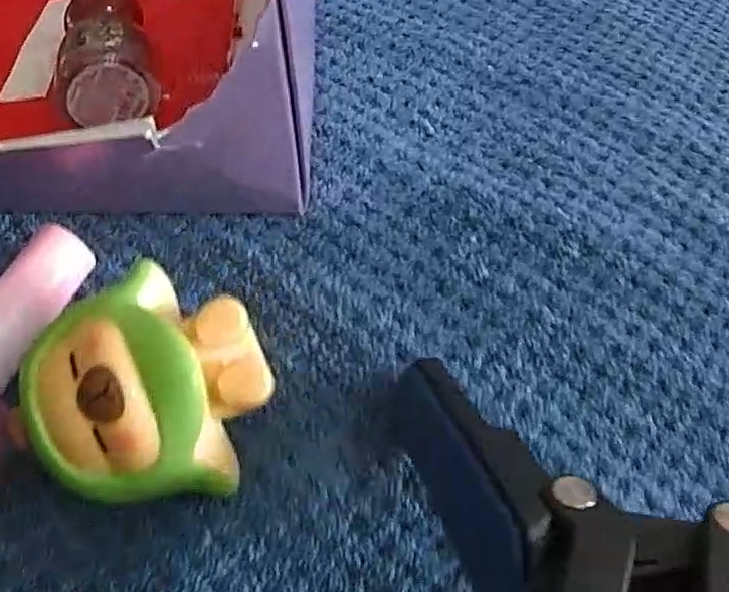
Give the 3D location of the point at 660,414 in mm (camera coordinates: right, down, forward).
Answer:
(70, 29, 131)

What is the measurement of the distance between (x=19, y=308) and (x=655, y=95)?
0.20 metres

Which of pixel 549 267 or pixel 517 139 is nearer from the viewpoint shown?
pixel 549 267

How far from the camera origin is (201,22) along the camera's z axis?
0.644 feet

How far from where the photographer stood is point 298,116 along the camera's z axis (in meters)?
0.13

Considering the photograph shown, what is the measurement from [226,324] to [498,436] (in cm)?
5.0

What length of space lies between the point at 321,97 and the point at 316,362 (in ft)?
0.28

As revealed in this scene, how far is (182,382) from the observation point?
0.328 ft

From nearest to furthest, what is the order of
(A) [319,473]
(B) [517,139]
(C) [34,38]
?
(A) [319,473] → (B) [517,139] → (C) [34,38]

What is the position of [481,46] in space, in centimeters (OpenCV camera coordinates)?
(4.3, -8.1, 19.4)

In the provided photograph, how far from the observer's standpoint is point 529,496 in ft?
0.27

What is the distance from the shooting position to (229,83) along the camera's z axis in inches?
4.48

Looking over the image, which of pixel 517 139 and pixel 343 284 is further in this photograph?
pixel 517 139

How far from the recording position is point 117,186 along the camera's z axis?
0.451ft

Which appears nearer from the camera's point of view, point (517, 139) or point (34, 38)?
point (517, 139)

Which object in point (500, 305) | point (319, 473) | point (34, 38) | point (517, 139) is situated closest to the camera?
point (319, 473)

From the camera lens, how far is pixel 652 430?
12.9 cm

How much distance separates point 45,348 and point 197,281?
0.157 ft

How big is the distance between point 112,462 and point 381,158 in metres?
0.11

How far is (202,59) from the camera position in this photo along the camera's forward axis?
0.19 m

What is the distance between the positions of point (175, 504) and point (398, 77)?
13.9 cm

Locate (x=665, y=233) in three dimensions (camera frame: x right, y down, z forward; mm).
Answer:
(85, -13, 157)

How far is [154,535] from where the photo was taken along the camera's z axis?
114 mm
